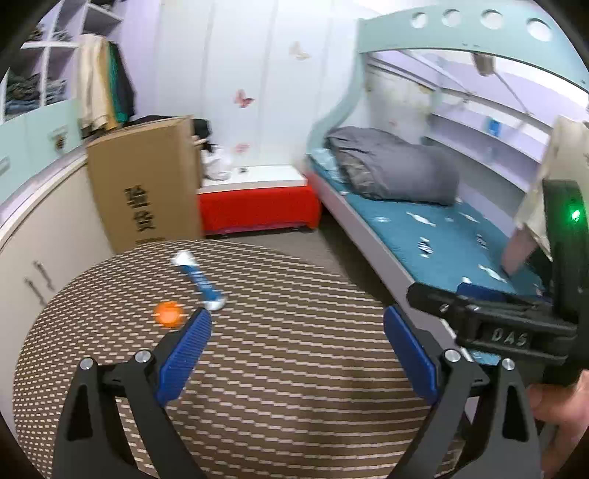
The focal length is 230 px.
**Question:** At what distance from the camera does the brown woven cloth seen at column 295, row 369 appear? Report lengths in meters. Just the number.
**Answer:** 0.196

**Question:** Estimate the camera's range to the tall cardboard box seen at column 145, row 188. Report lengths in meters. Just the number.
**Answer:** 0.745

**Question:** How much distance separates the camera from the red bench seen at column 258, row 210? Report lengths in meters. Just the number.
**Answer:** 1.371

**Question:** Is pixel column 289, row 424 at less than 0.083 m from the camera? Answer yes or no.
**Answer:** no

**Question:** Pixel column 263, row 181 is less than 0.7 m from camera, true? Answer yes or no.
**Answer:** no

**Question:** Which has the lower depth value, pixel column 467, row 146 or pixel column 182, row 145?
**Answer:** pixel column 182, row 145

